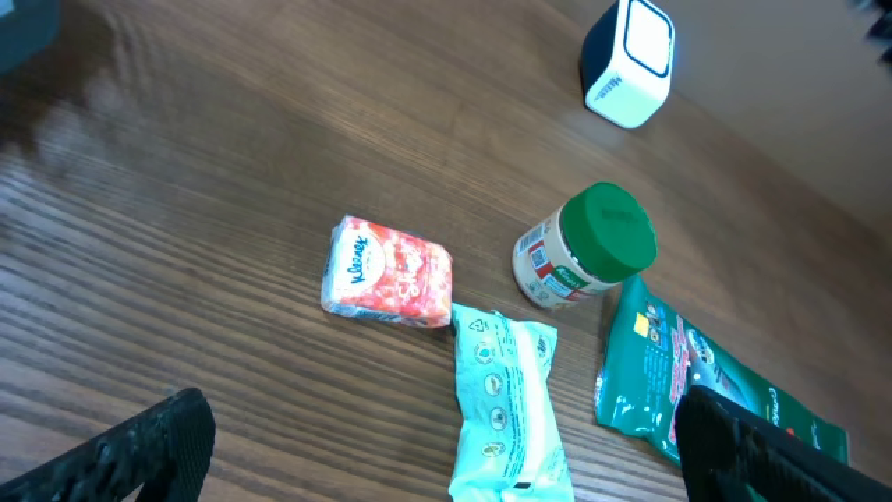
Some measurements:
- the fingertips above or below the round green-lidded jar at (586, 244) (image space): below
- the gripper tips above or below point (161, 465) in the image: above
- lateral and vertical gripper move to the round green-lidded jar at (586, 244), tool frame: 3.5 inches right, 1.9 inches down
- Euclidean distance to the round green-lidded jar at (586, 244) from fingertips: 8.4 inches
